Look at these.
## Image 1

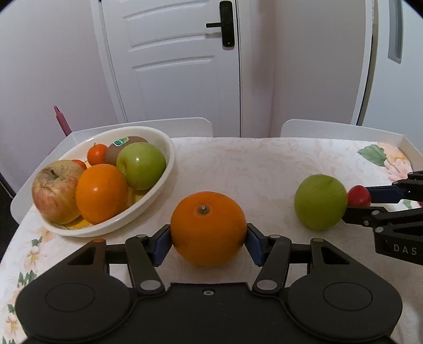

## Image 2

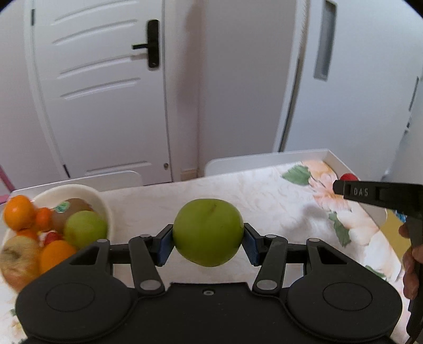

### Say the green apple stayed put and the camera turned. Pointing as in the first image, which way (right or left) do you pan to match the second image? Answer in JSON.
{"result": "right"}

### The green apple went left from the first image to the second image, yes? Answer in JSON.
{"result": "yes"}

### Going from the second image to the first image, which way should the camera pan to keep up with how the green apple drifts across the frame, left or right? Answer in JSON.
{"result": "right"}

